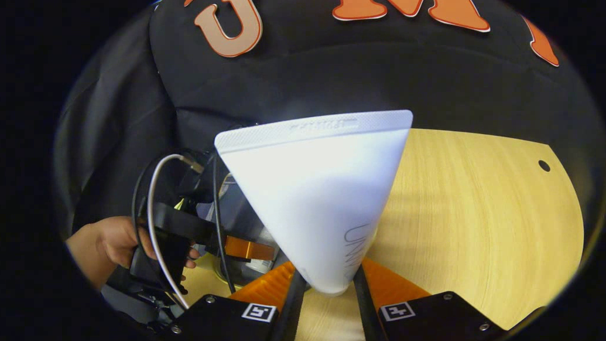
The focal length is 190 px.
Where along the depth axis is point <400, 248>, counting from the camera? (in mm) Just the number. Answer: 291
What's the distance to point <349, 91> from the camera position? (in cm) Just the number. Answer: 51.2
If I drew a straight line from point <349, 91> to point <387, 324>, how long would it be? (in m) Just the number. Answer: 0.582
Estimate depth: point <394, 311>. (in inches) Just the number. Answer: 2.3
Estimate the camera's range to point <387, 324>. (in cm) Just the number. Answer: 5.1
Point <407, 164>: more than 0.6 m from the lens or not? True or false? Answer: False
